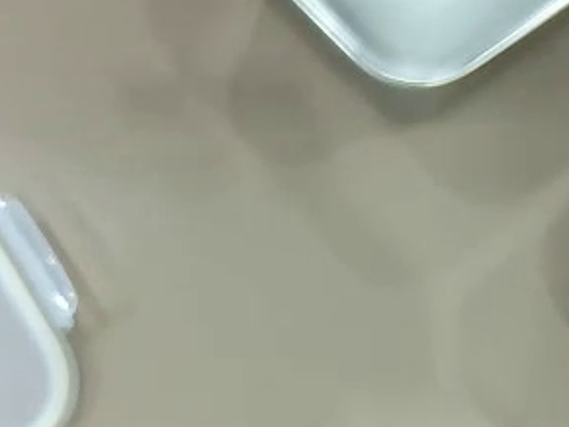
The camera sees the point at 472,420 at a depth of 27.0cm.
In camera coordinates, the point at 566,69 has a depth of 29.9cm.
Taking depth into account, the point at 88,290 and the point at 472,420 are 17.2cm apart.
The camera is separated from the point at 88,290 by 30.1cm.
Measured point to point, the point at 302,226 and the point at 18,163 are 13.8cm apart.
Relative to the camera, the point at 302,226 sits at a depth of 29.6cm.
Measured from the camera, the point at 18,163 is 32.0cm away.
